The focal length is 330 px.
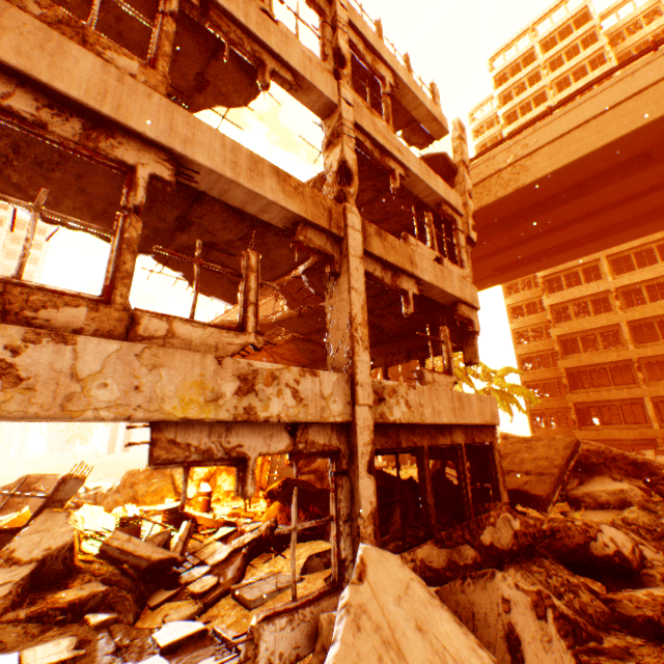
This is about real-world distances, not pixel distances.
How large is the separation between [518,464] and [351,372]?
27.4ft

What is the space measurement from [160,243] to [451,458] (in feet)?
27.5

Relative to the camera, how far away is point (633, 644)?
3.79 meters

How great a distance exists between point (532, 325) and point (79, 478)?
40589 mm

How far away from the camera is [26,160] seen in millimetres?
4098

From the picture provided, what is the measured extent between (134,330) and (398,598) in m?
3.45

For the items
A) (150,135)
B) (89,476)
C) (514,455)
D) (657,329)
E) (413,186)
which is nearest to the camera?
(150,135)

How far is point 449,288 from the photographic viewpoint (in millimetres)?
8000

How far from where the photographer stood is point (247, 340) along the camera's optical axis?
13.1 feet

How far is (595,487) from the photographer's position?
9695 mm

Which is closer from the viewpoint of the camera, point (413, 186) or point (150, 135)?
point (150, 135)

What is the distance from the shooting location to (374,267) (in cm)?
621

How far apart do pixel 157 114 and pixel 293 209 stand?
6.37 feet

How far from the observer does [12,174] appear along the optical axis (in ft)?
13.9

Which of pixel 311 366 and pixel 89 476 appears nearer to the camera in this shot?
pixel 311 366

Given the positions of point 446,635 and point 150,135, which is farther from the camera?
point 150,135

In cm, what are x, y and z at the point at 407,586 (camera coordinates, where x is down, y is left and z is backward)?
(236, -70, -307)

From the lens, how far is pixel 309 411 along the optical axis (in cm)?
424

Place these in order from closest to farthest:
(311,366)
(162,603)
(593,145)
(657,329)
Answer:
(162,603), (311,366), (593,145), (657,329)

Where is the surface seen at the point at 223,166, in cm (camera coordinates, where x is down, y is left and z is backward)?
(-212, 139, -426)

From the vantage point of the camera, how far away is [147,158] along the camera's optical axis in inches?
145

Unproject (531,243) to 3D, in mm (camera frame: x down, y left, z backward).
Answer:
(-6183, -13921, -23141)

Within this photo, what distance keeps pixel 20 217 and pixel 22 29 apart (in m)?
78.3
